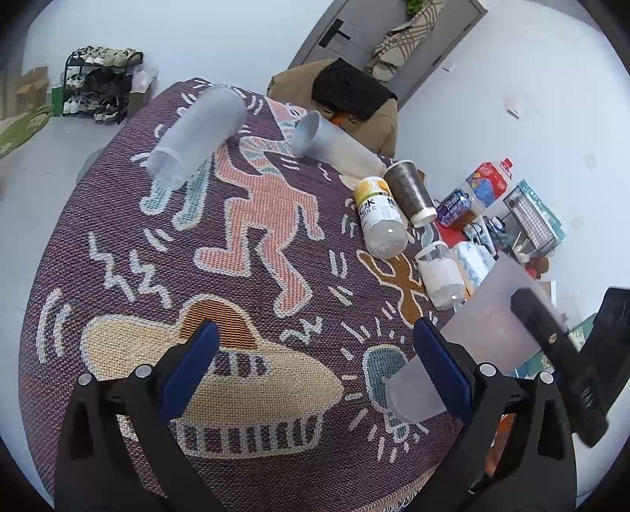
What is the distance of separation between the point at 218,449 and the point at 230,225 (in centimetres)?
22.2

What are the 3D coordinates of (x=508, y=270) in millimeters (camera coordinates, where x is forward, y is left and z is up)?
(128, -134, -12)

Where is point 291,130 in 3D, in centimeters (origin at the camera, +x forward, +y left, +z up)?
(43.8, 4.7, 24.3)

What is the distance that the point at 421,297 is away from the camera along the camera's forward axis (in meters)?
0.372

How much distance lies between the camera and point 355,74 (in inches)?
32.04

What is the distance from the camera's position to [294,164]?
15.54 inches

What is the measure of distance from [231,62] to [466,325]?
1.801 metres

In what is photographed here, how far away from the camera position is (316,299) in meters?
0.262

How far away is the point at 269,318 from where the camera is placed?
0.223m

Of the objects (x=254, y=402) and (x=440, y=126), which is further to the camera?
(x=440, y=126)

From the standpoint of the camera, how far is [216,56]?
1112 mm

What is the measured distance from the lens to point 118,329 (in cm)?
13.6

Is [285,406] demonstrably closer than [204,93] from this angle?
Yes

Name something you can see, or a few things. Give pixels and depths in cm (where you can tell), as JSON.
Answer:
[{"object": "clear bottle", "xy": [441, 276]}, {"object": "grey cup", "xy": [410, 193], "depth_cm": 48.6}, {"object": "vitamin drink bottle", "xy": [380, 217], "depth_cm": 33.5}, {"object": "purple figure cloth", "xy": [197, 244], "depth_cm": 22.3}]

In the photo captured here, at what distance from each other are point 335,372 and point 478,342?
0.142 metres

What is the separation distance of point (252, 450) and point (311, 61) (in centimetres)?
182.5

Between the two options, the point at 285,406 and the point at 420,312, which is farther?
the point at 420,312

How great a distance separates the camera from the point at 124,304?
149 millimetres
